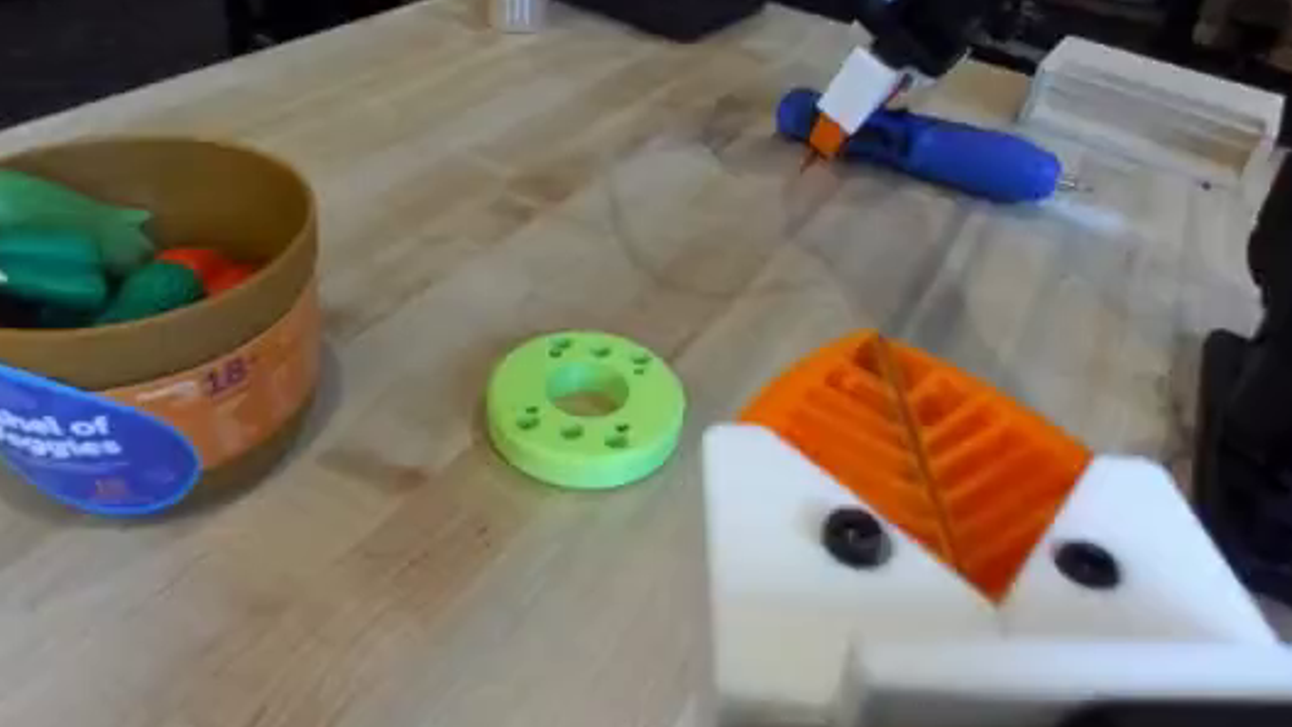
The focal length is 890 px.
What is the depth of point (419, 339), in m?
0.447
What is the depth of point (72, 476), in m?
0.309
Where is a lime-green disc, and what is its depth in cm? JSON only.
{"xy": [583, 402], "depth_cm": 41.0}
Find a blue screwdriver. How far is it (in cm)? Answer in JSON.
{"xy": [987, 162], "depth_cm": 63.8}
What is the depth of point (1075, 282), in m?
0.570
